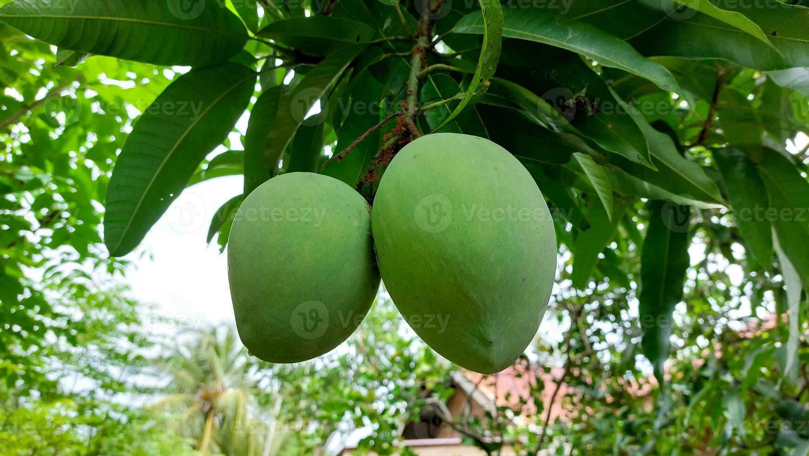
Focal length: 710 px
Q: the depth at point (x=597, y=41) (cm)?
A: 42.3
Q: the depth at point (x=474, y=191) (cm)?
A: 34.6
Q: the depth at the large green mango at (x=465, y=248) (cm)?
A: 33.6
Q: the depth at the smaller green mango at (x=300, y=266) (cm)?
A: 35.8
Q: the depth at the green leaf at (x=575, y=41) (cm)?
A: 42.3
